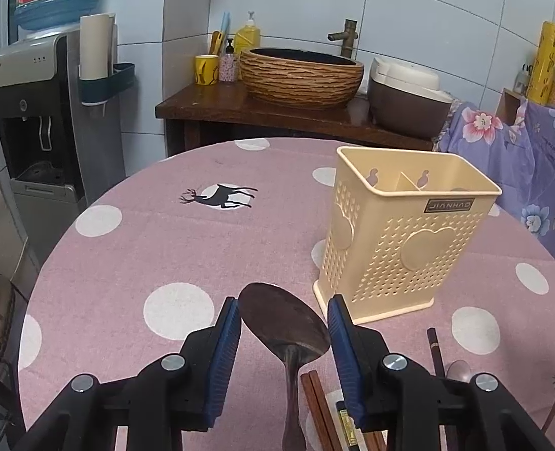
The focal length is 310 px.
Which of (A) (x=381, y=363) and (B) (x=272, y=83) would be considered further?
(B) (x=272, y=83)

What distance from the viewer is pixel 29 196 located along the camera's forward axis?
2.391ft

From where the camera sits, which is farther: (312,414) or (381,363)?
(312,414)

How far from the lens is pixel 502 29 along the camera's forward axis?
0.837 metres

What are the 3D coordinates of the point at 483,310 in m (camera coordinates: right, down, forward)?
(0.245, 0.102, 0.302)

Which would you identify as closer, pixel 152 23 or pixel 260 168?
pixel 260 168

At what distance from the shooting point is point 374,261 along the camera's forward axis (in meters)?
0.230

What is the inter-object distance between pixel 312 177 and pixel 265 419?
1.267 ft

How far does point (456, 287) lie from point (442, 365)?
0.124 metres

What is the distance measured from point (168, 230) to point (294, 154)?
298 millimetres

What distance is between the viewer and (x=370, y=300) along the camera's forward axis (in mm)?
270

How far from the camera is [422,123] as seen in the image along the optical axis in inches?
28.24

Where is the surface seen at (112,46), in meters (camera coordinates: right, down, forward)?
(-0.400, -0.430, 0.584)

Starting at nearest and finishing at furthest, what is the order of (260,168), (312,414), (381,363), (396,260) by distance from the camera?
1. (381,363)
2. (312,414)
3. (396,260)
4. (260,168)

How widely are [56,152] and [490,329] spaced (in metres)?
0.971

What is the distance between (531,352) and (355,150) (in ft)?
1.029

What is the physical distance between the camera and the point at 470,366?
0.798ft

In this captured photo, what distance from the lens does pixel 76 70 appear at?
576 millimetres

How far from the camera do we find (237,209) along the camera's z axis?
0.420 metres

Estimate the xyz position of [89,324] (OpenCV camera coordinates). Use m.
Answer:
(-0.181, 0.094, 0.249)

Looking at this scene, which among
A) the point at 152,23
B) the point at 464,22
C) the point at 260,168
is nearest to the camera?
the point at 260,168

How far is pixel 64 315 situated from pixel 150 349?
0.338 feet

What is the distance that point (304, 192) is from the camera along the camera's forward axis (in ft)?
1.534
